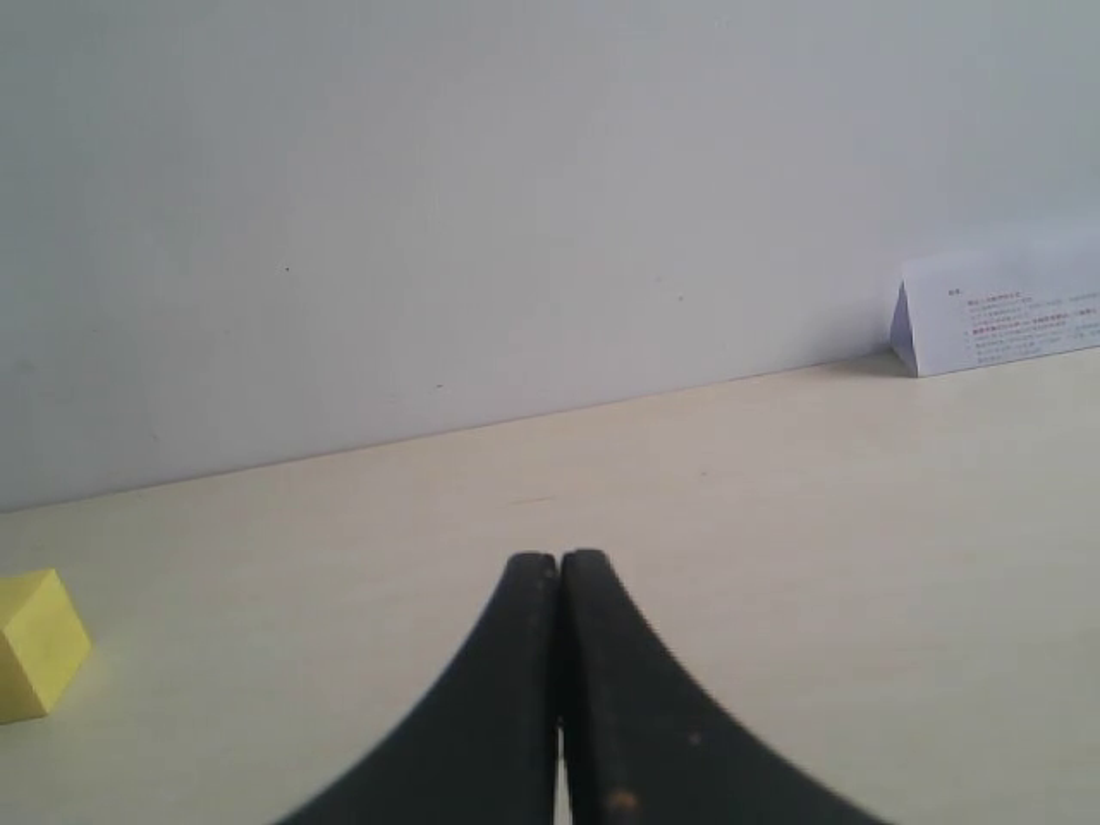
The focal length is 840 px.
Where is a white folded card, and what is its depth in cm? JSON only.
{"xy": [1008, 310], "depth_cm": 64.5}
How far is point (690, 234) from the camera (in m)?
0.659
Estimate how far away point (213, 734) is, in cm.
39.7
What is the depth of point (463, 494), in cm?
59.1
